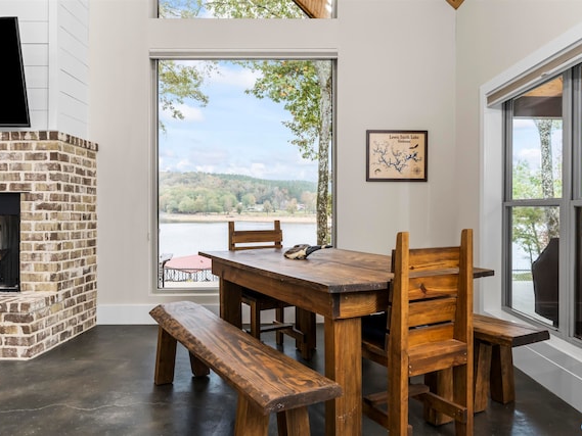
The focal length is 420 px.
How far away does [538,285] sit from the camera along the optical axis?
2.90 m

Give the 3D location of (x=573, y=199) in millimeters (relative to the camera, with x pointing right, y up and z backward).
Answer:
(1673, 109, -2489)

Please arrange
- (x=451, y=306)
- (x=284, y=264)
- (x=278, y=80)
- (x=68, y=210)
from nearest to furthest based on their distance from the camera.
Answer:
(x=451, y=306) → (x=284, y=264) → (x=68, y=210) → (x=278, y=80)

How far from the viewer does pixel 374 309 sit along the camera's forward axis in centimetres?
184

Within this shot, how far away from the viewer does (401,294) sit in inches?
66.8

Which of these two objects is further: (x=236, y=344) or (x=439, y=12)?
(x=439, y=12)

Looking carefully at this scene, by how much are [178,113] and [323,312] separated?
121 inches

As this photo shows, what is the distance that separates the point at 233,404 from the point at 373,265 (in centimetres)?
109

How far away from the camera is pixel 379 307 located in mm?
1852

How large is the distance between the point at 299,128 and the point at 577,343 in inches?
114

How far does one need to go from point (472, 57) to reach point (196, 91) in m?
2.56

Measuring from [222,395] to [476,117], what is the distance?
2.94 metres

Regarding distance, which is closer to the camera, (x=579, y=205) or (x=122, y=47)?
(x=579, y=205)

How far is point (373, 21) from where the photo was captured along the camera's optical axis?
13.1 feet

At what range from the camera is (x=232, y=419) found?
2.17m

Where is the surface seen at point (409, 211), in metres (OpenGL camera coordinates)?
(1.14, 0.06, -4.05)

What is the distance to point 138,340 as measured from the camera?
138 inches

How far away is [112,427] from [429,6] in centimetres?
419

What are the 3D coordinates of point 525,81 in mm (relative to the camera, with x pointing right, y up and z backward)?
(1576, 922, -2830)

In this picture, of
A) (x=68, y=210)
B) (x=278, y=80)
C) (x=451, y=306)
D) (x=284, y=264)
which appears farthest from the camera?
(x=278, y=80)

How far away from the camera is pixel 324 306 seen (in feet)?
5.87

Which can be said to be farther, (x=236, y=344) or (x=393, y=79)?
(x=393, y=79)

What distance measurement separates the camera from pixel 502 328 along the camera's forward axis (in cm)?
225
